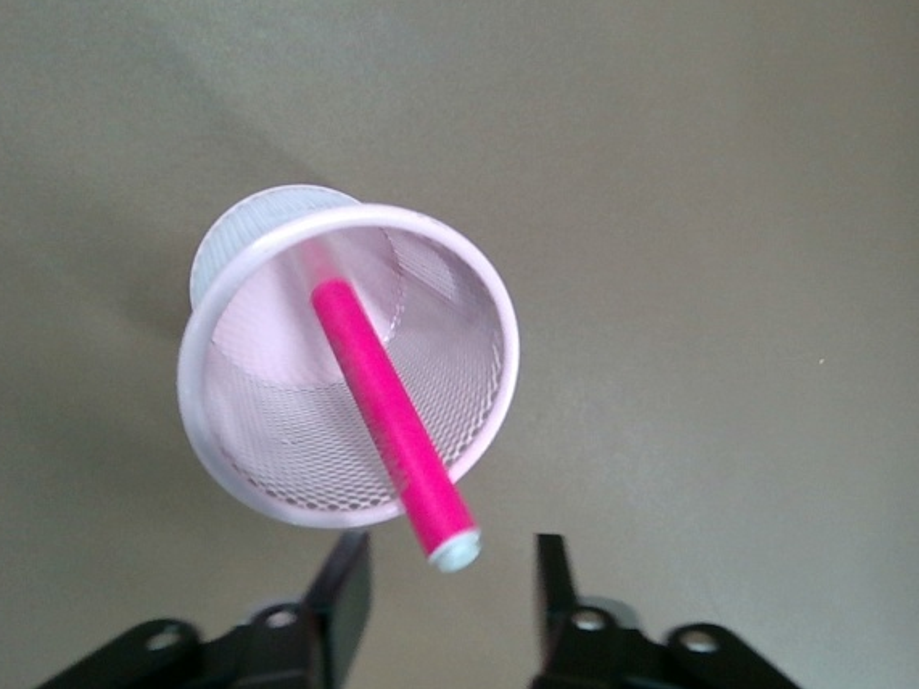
required lateral move for the pink holder at 342,358 = left
jaw tips to the pink holder at 342,358 forward along the approach axis (m) = 0.026
left or right from the fingertips to the magenta-pink pen at 390,422 = left
Image up/down needed from the tool axis for the magenta-pink pen at 390,422 = up
